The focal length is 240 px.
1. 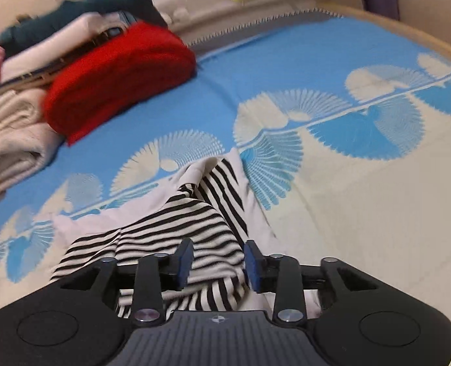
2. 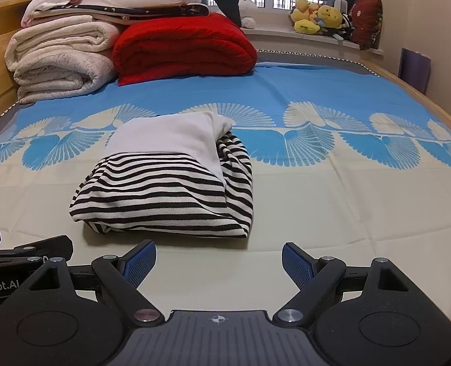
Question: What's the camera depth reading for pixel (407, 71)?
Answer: ~99.8cm.

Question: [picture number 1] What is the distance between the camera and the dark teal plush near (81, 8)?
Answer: ~61.8cm.

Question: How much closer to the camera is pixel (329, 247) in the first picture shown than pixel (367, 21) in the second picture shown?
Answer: 78.3cm.

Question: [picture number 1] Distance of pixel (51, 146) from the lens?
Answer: ~74.7cm.

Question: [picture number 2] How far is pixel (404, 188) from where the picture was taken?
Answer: ~37.4cm.

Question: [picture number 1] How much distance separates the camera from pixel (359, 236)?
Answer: ~26.2cm.

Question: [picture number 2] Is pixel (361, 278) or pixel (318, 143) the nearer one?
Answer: Pixel (361, 278).

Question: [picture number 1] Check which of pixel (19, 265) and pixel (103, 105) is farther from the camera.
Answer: Pixel (103, 105).

